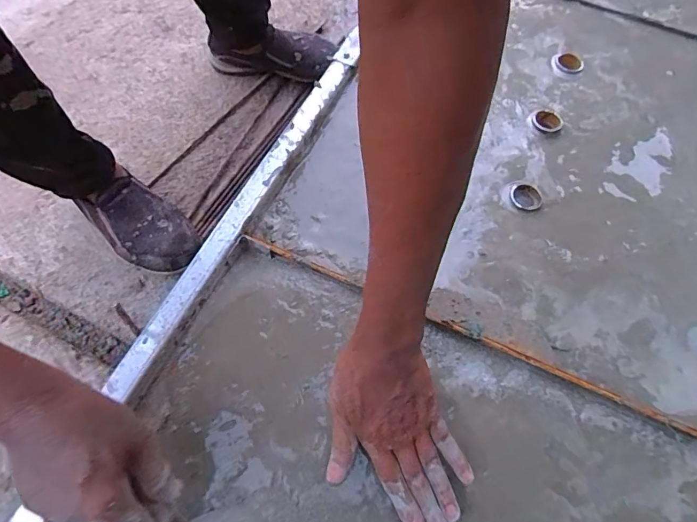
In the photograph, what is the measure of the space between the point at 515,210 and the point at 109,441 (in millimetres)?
501

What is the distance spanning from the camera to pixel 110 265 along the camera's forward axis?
2.175 feet

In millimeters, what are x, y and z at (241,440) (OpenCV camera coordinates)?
(-106, 176, 414)

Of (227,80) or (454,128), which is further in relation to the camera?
(227,80)

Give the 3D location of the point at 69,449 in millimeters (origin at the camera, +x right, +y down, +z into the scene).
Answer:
(-188, 127, 283)

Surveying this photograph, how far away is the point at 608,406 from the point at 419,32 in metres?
0.430

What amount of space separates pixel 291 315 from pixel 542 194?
0.367 meters

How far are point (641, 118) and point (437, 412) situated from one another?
0.557 meters

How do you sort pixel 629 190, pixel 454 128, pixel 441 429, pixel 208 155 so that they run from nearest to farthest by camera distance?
pixel 454 128 < pixel 441 429 < pixel 629 190 < pixel 208 155

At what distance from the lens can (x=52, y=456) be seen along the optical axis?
0.920 feet

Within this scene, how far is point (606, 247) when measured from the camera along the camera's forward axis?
0.540m

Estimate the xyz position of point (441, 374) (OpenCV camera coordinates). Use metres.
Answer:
(0.100, 0.124, 0.462)

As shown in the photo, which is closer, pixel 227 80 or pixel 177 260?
pixel 177 260

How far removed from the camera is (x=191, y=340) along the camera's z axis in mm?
456

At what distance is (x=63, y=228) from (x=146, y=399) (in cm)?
42.5

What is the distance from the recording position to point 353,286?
0.488m

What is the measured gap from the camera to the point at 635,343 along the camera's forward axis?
0.491 m

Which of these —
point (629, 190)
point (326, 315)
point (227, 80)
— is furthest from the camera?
point (227, 80)

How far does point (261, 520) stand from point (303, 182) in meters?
0.385

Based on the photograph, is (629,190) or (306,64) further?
(306,64)

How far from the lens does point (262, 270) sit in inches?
19.55

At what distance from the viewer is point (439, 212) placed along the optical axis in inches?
11.80

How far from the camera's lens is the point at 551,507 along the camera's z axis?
41.4cm
